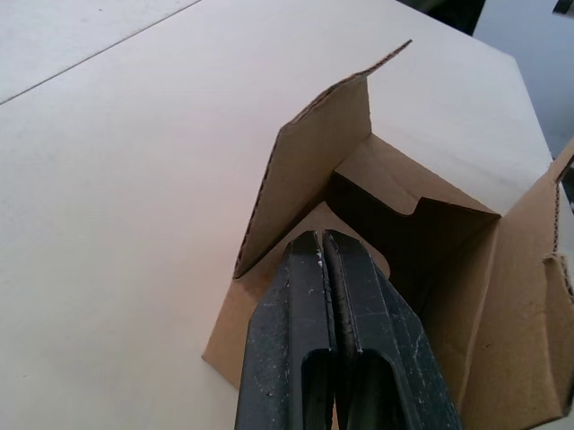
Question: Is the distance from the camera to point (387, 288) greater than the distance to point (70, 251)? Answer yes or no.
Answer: no

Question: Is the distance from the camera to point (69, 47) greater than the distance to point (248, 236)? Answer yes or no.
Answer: yes

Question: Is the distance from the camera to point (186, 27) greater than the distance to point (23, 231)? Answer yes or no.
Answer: yes

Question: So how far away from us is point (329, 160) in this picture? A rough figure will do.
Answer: About 113 mm.

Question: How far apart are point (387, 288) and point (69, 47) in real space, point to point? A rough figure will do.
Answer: Roughly 289 mm in a straight line.

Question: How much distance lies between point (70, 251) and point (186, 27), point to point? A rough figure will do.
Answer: Around 248 mm, point to point.

